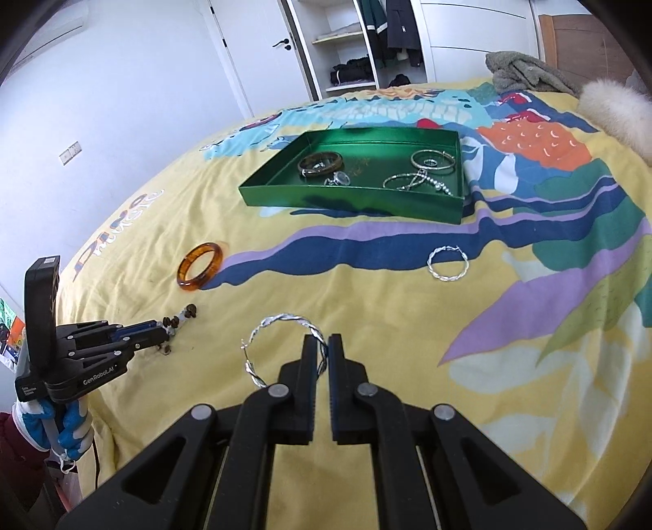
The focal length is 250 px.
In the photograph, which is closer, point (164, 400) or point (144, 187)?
point (164, 400)

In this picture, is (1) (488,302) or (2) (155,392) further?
(2) (155,392)

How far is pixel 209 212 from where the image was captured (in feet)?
1.292

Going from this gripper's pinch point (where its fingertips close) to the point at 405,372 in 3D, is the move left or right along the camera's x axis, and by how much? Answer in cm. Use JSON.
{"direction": "right", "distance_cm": 5.5}

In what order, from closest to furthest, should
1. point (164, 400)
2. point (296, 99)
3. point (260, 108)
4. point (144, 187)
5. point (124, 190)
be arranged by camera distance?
point (164, 400)
point (144, 187)
point (124, 190)
point (296, 99)
point (260, 108)

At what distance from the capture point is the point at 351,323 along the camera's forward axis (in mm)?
197

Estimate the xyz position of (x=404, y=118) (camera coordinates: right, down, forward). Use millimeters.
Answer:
(179, -341, 448)

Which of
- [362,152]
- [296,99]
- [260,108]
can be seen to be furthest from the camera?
[260,108]

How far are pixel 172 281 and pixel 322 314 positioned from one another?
23.2 centimetres

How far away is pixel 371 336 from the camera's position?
0.607 ft

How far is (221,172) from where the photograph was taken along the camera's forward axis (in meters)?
0.516

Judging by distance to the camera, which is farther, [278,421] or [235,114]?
[235,114]

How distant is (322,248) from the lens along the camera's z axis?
0.253 meters

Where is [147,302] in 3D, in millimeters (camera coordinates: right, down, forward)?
(-246, 39, 288)

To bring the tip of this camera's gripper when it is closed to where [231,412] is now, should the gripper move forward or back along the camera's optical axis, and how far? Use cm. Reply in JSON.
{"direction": "back", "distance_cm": 6.2}

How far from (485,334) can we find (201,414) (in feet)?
0.565

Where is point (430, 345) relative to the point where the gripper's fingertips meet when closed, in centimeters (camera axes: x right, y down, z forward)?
(7.5, 1.4, 3.1)

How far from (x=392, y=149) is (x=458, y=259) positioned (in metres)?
0.264

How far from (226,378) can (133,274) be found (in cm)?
30.5

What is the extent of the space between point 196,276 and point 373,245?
0.223 meters

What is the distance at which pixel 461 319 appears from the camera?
16.4cm

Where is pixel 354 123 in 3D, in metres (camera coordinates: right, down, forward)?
(0.074, -0.351, 0.504)

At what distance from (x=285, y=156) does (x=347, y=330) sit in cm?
35.3

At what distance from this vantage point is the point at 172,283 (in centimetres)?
30.3

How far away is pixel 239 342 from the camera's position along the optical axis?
8.21 inches

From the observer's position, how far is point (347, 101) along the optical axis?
73.6 centimetres

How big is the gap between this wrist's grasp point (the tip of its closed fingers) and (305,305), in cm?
9.1
